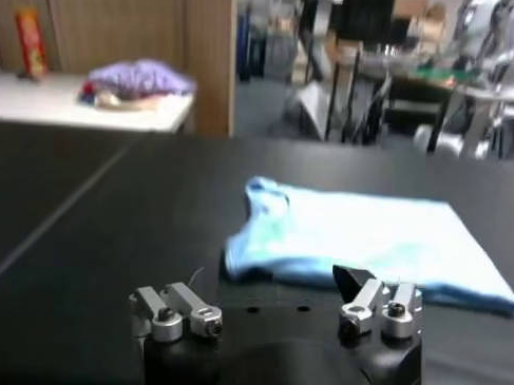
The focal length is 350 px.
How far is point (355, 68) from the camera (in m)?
2.296
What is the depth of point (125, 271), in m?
0.348
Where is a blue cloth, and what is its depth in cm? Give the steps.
Location: (402, 238)
Edge pixels: (243, 227), (488, 258)
Size in the image = √((488 − 243)² + (258 − 227)²) = 247 px
Physical size ≈ 28.4 cm
Depth = focal length × physical size ÷ size in the image = 350 × 28.4 ÷ 247 = 40.2 cm
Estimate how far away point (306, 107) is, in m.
3.262
